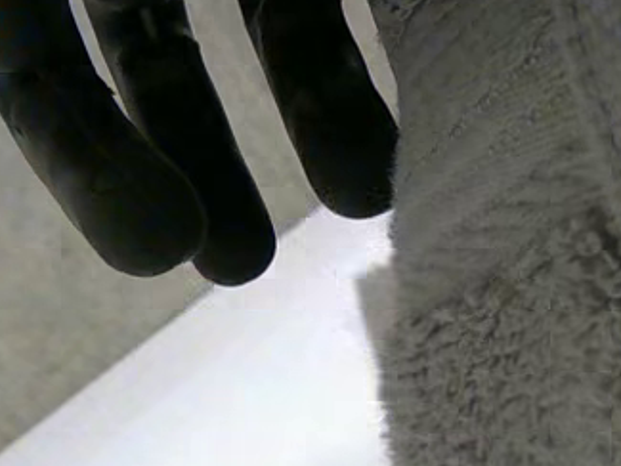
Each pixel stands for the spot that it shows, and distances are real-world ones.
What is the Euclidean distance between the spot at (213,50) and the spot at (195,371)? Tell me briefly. ~0.300 m
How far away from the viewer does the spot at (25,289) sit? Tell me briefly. It's 0.619 m away.
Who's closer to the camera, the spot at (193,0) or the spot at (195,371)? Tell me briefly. The spot at (195,371) is the nearer one.
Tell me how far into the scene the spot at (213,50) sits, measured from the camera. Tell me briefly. 0.668 m, roughly.
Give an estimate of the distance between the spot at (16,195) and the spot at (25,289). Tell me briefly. That's roughly 0.075 m.
